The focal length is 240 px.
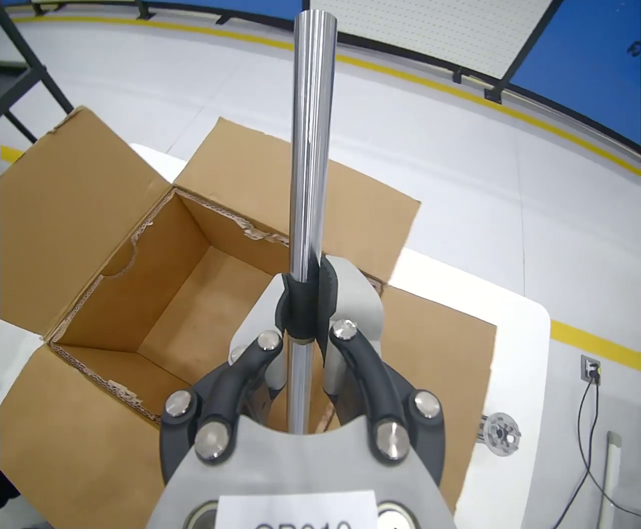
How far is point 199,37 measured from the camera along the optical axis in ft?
5.83

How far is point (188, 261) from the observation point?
0.42 m

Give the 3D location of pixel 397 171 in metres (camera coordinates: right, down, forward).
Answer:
(0.485, -0.513, 1.388)

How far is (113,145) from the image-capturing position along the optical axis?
27.0 cm

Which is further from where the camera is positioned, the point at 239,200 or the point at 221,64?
the point at 221,64

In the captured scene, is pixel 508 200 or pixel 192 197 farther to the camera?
pixel 508 200

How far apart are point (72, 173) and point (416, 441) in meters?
0.38

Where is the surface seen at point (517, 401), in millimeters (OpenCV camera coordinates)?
(351, 240, 394)

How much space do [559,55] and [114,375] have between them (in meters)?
2.65

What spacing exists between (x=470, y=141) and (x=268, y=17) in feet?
5.83

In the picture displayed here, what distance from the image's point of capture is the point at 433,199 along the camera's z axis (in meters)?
1.33

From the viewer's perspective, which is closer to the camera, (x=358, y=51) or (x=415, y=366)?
(x=415, y=366)

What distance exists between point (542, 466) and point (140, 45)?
335.5cm

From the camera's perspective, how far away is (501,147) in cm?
157.3

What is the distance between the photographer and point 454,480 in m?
0.20

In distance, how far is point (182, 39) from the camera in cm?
175.2

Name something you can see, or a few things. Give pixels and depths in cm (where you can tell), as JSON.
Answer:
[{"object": "open cardboard box", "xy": [165, 280], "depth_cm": 38.4}, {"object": "polished steel rod", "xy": [311, 151], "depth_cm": 11.1}, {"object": "small round metal disc", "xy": [498, 434], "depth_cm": 32.8}, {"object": "socket", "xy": [592, 371]}]

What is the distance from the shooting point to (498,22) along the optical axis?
4.522 feet
